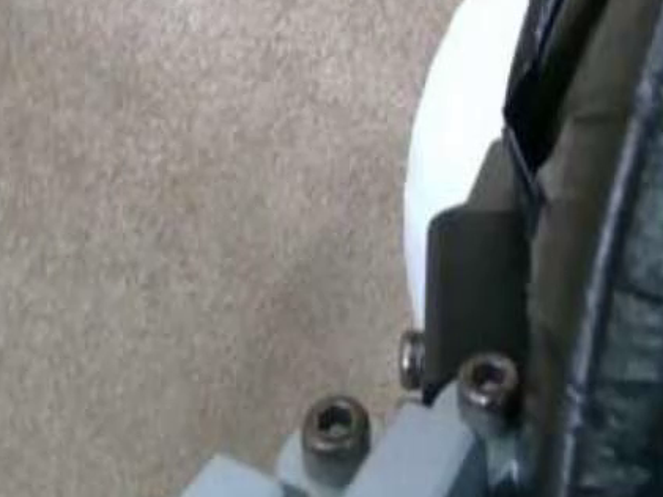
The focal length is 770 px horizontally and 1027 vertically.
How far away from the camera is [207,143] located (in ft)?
1.500

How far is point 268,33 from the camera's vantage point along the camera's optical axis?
48.0 centimetres

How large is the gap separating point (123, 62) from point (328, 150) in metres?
0.121

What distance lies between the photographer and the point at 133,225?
439 mm

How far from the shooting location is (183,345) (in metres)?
0.431

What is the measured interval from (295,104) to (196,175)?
0.221ft

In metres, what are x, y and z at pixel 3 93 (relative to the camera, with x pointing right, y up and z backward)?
(-0.172, 0.063, -0.441)

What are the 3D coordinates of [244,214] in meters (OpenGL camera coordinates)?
(-0.047, 0.015, -0.452)

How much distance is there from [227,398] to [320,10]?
190 millimetres

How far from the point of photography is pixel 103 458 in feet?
1.349

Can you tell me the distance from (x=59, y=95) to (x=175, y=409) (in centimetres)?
14.5

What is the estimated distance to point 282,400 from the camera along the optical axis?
0.434m

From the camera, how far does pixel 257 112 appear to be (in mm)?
468

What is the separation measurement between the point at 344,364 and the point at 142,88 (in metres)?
0.164

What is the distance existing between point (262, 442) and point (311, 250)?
85mm

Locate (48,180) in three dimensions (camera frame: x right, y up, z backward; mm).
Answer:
(-147, 28, -436)

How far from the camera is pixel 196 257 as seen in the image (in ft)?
1.451

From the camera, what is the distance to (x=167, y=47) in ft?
1.526
